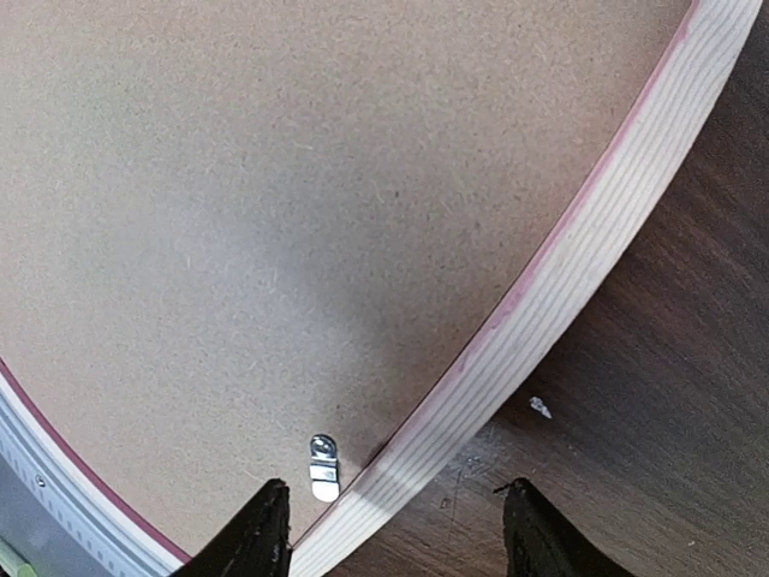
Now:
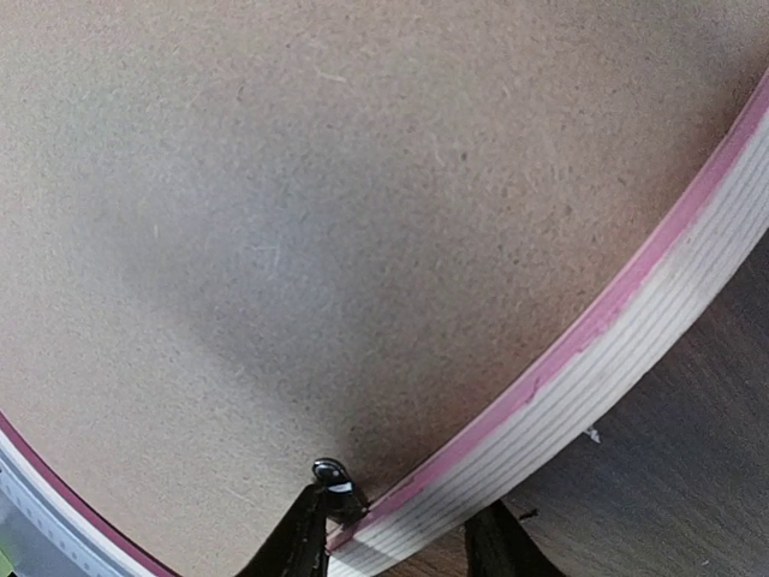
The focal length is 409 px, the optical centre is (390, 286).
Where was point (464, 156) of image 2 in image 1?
[397, 194]
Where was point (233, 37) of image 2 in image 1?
[235, 121]
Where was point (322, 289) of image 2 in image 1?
[308, 297]
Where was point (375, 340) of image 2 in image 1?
[348, 333]
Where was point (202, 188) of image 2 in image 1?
[221, 229]
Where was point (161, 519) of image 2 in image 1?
[190, 509]
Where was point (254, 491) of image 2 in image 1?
[266, 470]
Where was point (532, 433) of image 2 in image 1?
[468, 398]
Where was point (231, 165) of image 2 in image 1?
[240, 212]
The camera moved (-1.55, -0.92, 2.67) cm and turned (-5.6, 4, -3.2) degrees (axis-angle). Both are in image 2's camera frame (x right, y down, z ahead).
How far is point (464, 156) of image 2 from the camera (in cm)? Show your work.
Match in image 1: (397, 194)
Lens distortion: small
Corrected for the turn = (397, 194) rotated by (5.6, -4, 3.2) degrees = (375, 151)
Disparity in x = 375 - 464 = -89 px
Pixels from centre = 375 - 390 = -15 px
Depth = (focal length × move right - pixels from centre × move ahead) / disparity = (409 × (-1.55) - (-15) × 2.67) / (-89) = (-633.95 - (-40.05)) / (-89) = -593.9 / (-89) = 6.7 cm
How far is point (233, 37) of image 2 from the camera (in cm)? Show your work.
Match in image 1: (235, 121)
Lens distortion: too large to triangulate
Estimated depth ≈ 6.2 cm
